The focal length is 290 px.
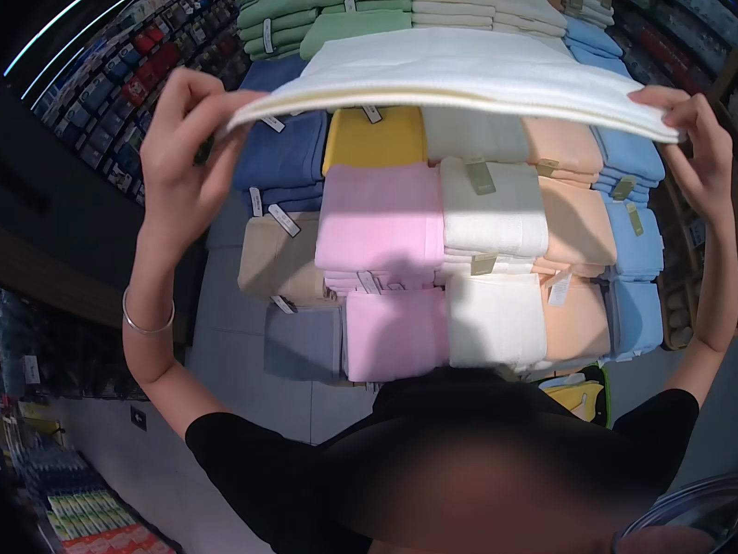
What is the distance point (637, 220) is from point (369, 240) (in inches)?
24.34

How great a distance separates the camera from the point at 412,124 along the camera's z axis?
50.5cm

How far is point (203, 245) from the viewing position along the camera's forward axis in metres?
1.875

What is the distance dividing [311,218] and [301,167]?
4.32 inches

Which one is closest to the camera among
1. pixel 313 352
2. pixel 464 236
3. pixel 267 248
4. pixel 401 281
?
pixel 464 236

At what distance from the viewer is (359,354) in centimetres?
51.6

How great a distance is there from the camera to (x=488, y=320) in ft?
1.516

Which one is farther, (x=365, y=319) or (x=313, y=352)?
(x=313, y=352)

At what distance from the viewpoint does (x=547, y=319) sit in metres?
0.481

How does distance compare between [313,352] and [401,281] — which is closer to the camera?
[401,281]

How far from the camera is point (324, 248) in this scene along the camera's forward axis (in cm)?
45.1

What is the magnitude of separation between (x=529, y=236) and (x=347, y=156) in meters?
0.354

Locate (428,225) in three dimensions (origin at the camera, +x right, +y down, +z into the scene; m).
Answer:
(0.091, -0.079, 0.426)

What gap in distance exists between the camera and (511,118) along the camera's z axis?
0.430 metres

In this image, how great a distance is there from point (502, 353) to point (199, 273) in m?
2.051

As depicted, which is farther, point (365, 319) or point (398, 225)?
point (365, 319)

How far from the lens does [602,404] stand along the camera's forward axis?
83.2 cm

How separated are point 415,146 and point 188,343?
1.936 metres

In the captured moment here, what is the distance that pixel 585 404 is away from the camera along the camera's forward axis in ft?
2.732

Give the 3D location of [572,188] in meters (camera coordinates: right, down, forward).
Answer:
(0.417, -0.185, 0.459)

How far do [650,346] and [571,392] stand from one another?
0.515 metres

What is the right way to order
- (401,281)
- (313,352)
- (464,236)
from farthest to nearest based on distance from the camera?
1. (313,352)
2. (401,281)
3. (464,236)

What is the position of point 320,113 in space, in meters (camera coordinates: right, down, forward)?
(-0.107, -0.340, 0.521)
